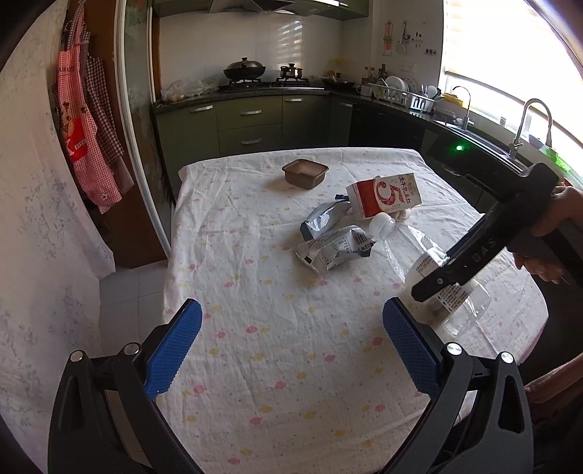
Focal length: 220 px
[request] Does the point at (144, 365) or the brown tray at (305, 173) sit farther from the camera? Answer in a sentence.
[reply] The brown tray at (305, 173) is the more distant one.
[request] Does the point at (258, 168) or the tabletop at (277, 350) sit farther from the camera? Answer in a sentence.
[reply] The point at (258, 168) is the more distant one.
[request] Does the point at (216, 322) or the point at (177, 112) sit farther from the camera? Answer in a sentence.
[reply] The point at (177, 112) is the more distant one.
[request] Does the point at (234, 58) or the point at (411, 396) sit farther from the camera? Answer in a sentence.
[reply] The point at (234, 58) is the more distant one.
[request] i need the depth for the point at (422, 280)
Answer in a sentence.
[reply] Its depth is about 17.4 cm.
